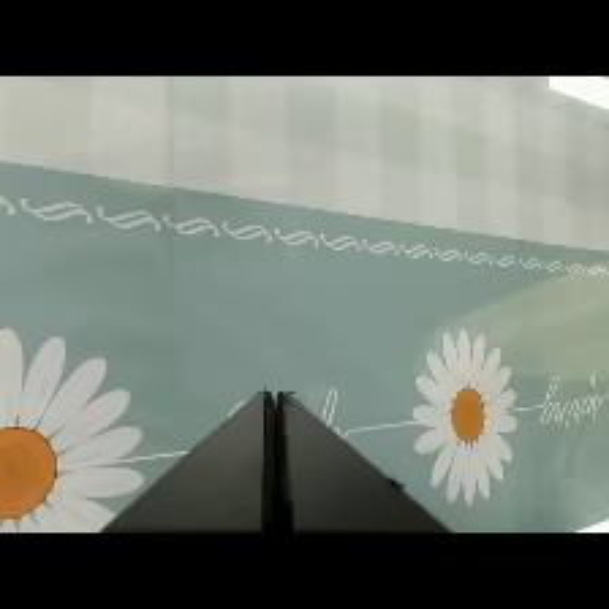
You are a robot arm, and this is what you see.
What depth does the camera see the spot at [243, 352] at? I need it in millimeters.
Around 354 mm
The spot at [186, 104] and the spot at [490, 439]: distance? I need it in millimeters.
Around 317 mm
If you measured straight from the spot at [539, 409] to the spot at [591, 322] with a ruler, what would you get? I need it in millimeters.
Around 115 mm
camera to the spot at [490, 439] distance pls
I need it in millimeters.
Around 479 mm
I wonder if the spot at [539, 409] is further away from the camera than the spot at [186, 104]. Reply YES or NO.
YES
